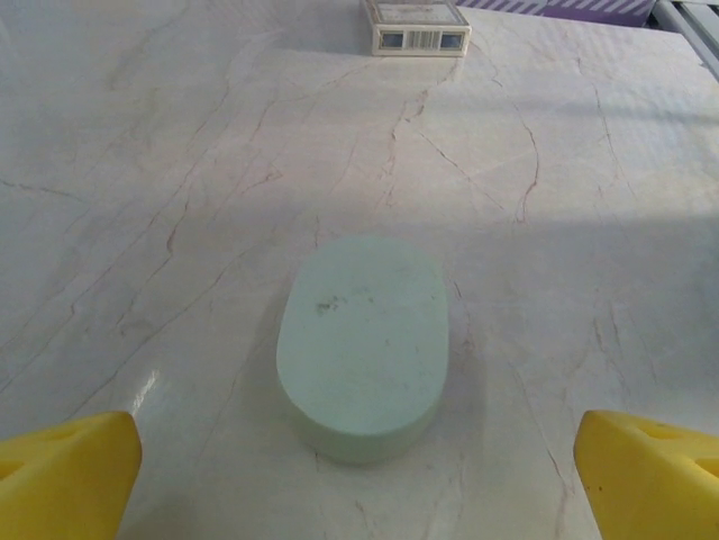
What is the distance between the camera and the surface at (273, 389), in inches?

4.7

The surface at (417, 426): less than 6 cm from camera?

No.

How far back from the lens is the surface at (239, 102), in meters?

0.227

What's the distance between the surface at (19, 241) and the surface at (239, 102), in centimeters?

12.1

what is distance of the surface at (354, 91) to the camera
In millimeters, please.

240

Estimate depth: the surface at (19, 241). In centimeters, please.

15.4

